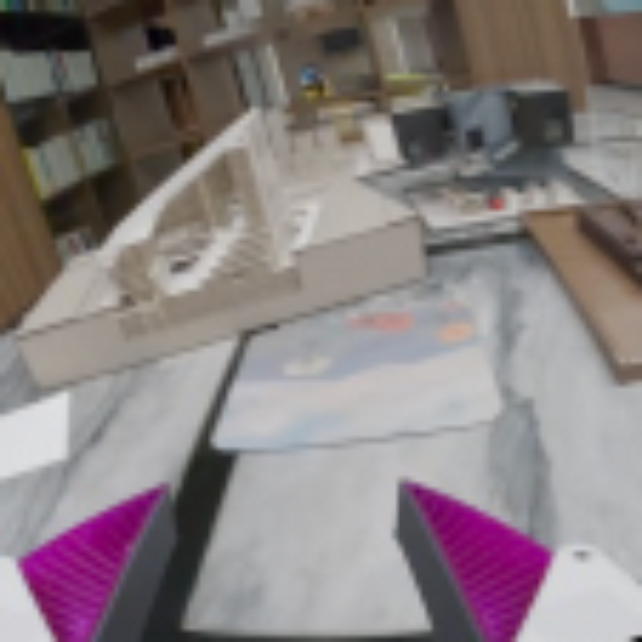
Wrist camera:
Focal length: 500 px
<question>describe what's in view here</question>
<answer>A gripper with two magenta-and-grey fingers is over a grey marbled tabletop, with a pale printed mat lying in front of it. Behind the mat is a beige, box-like base with a white angular structure on top, and a brown tray or board sits at the right. Further back there are dark boxy items on the table and wooden shelves holding books or binders.</answer>
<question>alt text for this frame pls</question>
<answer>Blurry wrist-camera view of a gripper over a marbled table with a pale mat, a model-like structure and shelves behind.</answer>
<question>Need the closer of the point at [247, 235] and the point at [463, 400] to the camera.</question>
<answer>the point at [463, 400]</answer>
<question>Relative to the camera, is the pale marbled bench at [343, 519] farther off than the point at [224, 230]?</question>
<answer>no</answer>
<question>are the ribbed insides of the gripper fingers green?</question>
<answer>No, the ribbed parts of the fingers are magenta.</answer>
